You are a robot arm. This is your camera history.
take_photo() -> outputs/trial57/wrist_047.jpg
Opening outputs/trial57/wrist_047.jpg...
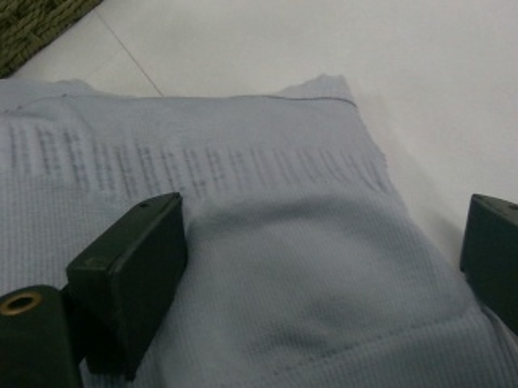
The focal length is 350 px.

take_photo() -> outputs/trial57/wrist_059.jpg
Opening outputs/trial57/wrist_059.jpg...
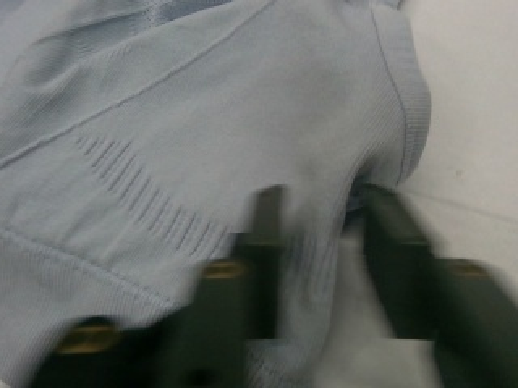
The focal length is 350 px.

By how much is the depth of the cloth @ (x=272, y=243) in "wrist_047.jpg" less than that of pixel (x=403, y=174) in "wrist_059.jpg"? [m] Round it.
0.04

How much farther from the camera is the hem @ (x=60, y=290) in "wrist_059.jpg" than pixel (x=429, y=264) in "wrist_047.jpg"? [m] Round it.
0.08

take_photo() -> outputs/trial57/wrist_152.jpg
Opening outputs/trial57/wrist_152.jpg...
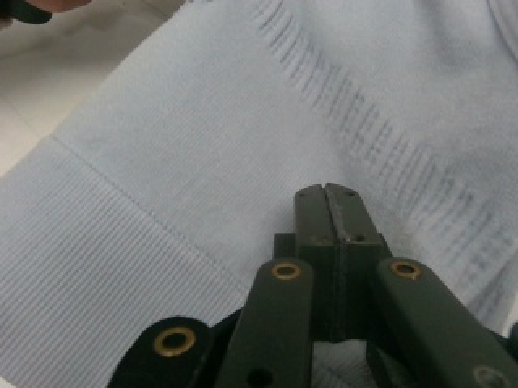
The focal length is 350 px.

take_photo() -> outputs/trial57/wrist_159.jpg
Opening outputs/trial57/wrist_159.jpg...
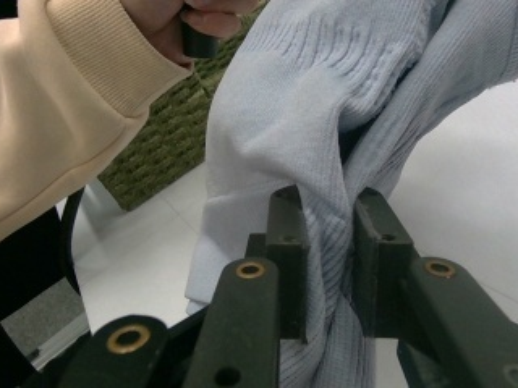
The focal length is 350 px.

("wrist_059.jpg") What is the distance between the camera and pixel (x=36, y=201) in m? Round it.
0.19

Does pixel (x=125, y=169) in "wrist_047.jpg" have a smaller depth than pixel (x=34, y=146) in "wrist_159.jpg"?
yes

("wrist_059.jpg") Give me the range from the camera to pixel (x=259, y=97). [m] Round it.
0.17

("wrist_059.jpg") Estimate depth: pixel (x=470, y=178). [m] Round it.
0.13

